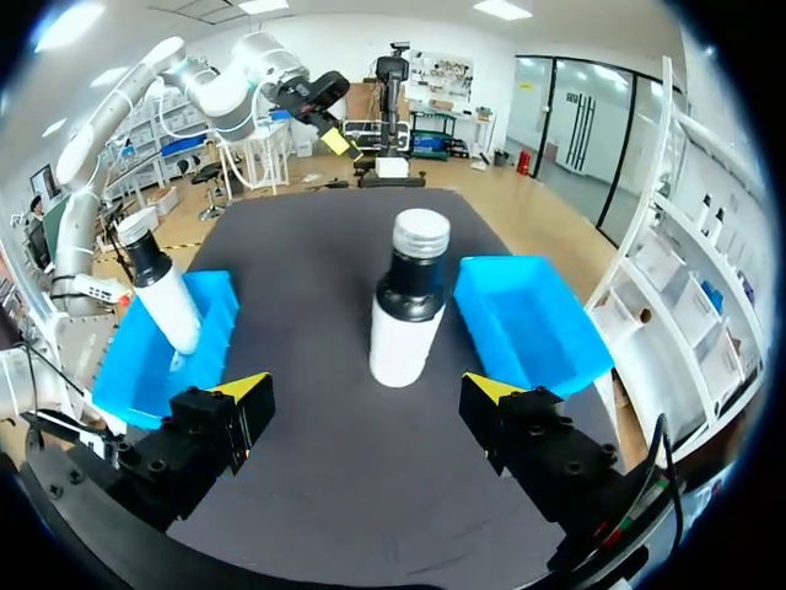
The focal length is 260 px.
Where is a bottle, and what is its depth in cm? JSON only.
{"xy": [408, 307], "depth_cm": 20.6}
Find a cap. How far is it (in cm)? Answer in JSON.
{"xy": [421, 230], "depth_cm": 17.4}
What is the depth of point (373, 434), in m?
0.249
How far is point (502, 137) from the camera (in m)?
3.928
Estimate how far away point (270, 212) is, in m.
0.593
